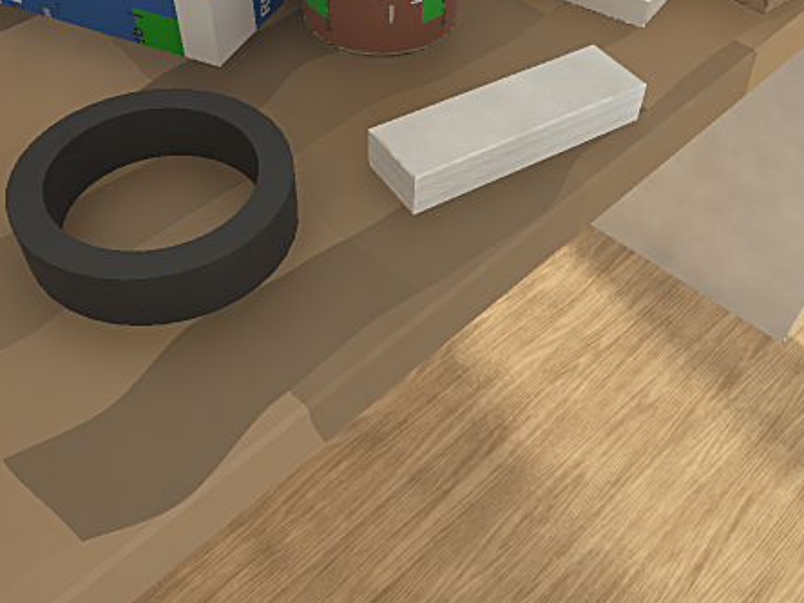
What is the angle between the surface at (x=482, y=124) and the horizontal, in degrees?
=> 0
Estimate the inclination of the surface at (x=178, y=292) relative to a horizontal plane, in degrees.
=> 90
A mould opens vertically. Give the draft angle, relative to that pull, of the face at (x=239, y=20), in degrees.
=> 0
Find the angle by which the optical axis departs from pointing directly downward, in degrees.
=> 40
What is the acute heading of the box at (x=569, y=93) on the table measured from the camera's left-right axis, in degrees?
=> 32
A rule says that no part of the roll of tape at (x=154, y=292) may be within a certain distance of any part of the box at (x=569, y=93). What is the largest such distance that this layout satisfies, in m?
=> 0.03
